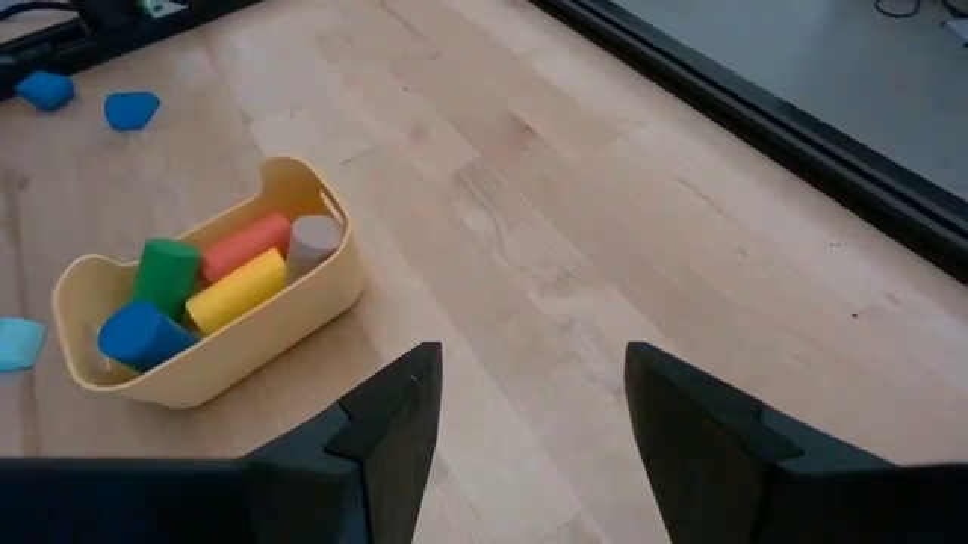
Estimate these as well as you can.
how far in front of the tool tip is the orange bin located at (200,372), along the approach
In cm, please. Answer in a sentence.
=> In the gripper's forward direction, the gap from the tips to the orange bin located at (200,372) measures 12.0 centimeters.
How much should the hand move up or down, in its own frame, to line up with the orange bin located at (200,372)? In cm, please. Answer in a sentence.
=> The up/down move of the end effector in its own frame that lines it up with the orange bin located at (200,372) is 8.0 centimeters down.
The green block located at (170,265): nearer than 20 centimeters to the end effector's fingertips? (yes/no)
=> no
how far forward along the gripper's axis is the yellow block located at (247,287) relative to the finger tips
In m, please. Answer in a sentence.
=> In the pointing direction, the distance still to close between the jaws and the yellow block located at (247,287) is 0.172 meters.
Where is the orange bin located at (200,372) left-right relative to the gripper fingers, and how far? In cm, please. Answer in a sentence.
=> To be in line with the orange bin located at (200,372), the fingertips should slide 15.9 centimeters left.
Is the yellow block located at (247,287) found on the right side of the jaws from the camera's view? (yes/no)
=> no
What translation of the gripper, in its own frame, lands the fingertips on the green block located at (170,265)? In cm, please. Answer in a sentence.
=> In the tool frame, the offset from the fingertips to the green block located at (170,265) is 19.3 centimeters left, 3.8 centimeters down and 16.6 centimeters forward.
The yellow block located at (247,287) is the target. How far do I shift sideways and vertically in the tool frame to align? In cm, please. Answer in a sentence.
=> In the gripper's own frame, pointing the fingers straight at the yellow block located at (247,287) calls for a shift of 15.4 centimeters left and 5.4 centimeters down.
